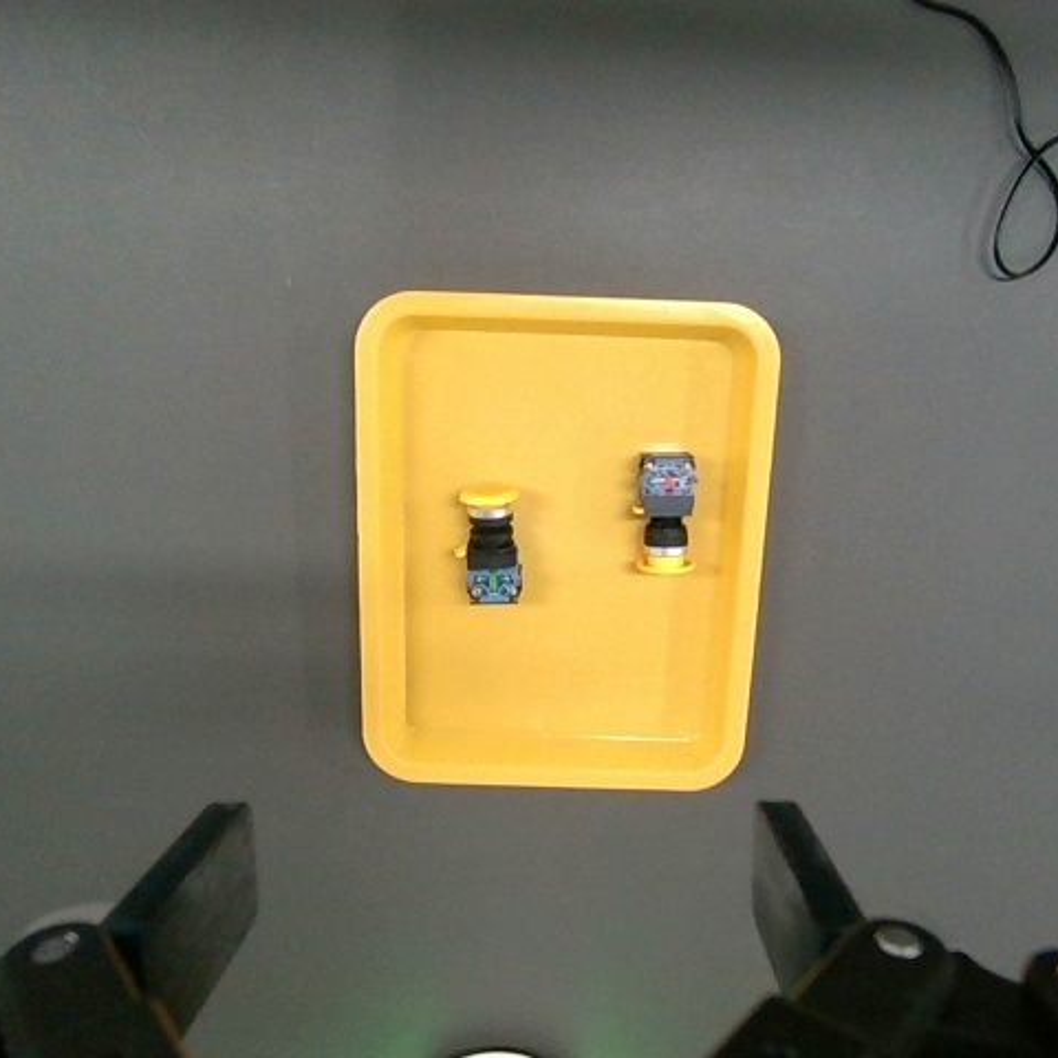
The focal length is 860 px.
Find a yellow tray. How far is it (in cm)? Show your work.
Pixel: (560, 684)
Endpoints: (555, 785), (569, 298)
Apparent span = sqrt((569 - 555)^2 + (785 - 298)^2) = 487 px
Actual span: about 33.3 cm
Depth = focal length * actual span / apparent span = 860 * 33.3 / 487 = 58.8 cm
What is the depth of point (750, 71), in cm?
51.8
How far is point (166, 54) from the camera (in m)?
0.52
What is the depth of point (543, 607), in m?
0.60
